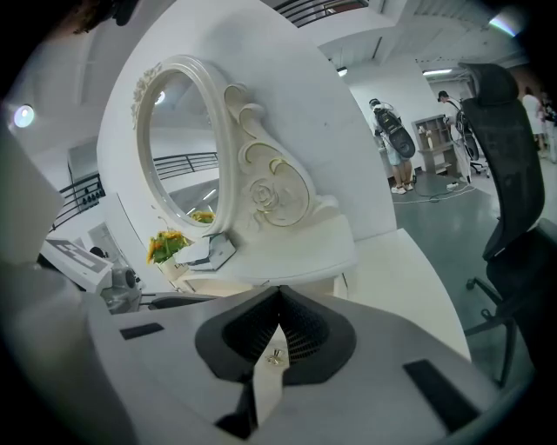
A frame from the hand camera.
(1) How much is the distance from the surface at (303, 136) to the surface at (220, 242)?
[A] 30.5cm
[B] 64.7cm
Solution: [A] 30.5cm
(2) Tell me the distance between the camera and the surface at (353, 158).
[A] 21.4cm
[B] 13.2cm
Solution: [A] 21.4cm
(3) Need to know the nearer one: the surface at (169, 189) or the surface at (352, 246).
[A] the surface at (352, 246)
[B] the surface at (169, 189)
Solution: [A] the surface at (352, 246)
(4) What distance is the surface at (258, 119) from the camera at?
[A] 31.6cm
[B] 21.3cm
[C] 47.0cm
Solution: [B] 21.3cm
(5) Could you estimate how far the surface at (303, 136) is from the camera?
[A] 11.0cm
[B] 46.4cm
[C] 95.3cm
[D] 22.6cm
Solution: [D] 22.6cm
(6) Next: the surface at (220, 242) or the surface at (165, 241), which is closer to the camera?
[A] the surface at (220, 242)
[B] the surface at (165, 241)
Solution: [A] the surface at (220, 242)
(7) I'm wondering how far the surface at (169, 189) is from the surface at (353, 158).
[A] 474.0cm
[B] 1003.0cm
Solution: [A] 474.0cm
